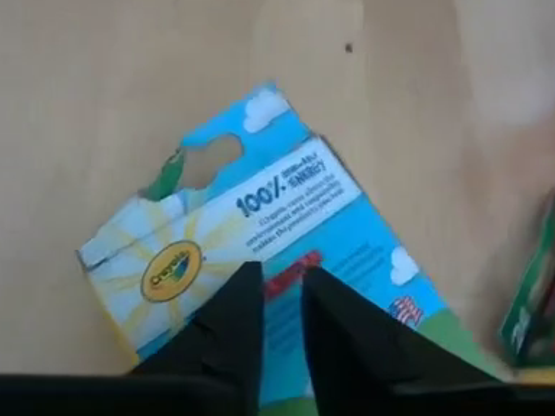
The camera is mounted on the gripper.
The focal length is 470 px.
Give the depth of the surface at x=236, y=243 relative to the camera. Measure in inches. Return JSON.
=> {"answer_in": 4.0}
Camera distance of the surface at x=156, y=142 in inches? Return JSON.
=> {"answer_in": 5.0}
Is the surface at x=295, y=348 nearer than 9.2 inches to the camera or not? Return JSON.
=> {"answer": true}
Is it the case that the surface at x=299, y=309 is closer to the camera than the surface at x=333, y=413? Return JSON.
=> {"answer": false}
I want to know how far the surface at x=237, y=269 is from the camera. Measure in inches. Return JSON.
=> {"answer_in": 4.0}
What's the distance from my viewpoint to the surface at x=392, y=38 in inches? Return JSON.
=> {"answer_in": 6.8}
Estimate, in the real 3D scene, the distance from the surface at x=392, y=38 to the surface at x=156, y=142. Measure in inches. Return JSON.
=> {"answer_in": 3.8}
